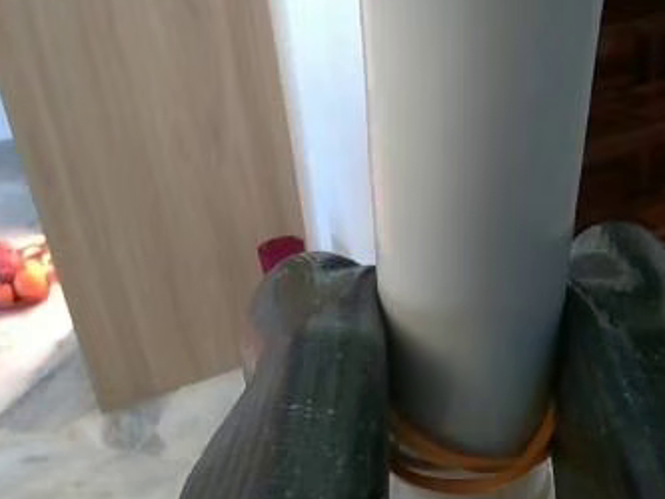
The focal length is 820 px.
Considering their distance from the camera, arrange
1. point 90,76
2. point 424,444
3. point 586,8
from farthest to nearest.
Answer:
point 90,76 > point 424,444 > point 586,8

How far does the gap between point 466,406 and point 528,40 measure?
0.126 feet

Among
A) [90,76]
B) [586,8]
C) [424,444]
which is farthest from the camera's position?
[90,76]

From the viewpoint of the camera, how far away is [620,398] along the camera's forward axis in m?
0.07

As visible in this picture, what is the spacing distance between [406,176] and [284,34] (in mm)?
1256

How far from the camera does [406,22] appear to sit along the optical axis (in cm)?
6.7

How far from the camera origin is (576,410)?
0.08 metres

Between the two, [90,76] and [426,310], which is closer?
[426,310]

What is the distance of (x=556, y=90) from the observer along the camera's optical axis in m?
0.07

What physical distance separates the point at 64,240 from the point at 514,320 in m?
1.32

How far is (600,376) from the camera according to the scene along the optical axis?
0.07 meters

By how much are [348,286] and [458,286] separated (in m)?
0.01

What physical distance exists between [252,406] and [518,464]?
3.3 cm

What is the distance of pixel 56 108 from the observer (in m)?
1.25

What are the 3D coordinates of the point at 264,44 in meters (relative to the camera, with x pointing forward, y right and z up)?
(1.330, -0.108, 0.333)

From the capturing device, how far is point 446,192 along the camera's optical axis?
0.07 meters

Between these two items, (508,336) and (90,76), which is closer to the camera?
(508,336)

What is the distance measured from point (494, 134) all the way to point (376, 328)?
23 mm

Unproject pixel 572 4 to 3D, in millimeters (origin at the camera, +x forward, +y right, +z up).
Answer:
(65, 20, 20)

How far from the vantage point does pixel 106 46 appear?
1244mm

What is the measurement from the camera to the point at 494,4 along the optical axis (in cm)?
6.3

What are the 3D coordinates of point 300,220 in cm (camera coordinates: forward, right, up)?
(146.0, -5.4, 5.2)
